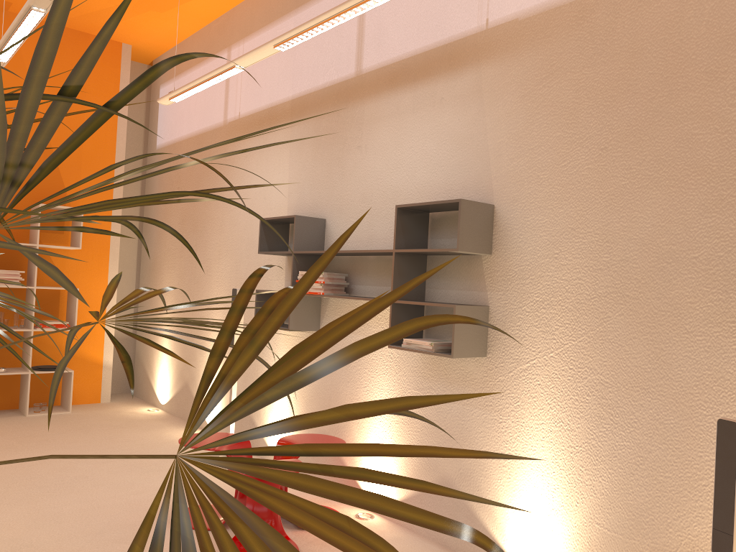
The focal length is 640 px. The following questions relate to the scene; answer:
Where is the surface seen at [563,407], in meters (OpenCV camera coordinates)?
(0.90, 0.60, 2.93)

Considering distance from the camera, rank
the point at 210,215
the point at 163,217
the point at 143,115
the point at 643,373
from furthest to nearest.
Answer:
1. the point at 143,115
2. the point at 163,217
3. the point at 210,215
4. the point at 643,373

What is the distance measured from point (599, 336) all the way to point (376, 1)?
1.93m

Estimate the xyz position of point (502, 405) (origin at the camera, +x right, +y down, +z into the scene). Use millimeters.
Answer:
(673, 648, 3200)

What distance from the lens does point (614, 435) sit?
2729 mm

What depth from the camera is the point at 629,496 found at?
105 inches

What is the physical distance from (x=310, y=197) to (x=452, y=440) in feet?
6.83

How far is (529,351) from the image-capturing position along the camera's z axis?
122 inches

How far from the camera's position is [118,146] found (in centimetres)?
681

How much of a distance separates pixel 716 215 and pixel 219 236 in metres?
4.26

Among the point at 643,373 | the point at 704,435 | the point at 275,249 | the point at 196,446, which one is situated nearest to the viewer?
the point at 704,435

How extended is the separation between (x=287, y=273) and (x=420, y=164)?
5.09 feet

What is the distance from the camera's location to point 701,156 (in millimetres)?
2508

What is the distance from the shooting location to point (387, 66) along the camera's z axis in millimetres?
4040

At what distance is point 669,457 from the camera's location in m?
2.54

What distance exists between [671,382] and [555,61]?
1.57 metres

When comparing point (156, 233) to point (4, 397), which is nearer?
point (4, 397)

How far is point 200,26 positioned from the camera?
628 centimetres

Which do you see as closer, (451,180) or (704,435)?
(704,435)

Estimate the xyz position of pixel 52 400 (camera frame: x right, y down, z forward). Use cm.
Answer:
(-99, 39, 199)

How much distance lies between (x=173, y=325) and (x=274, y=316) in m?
0.58

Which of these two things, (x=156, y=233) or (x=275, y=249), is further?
(x=156, y=233)

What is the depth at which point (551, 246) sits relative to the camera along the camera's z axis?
302 centimetres
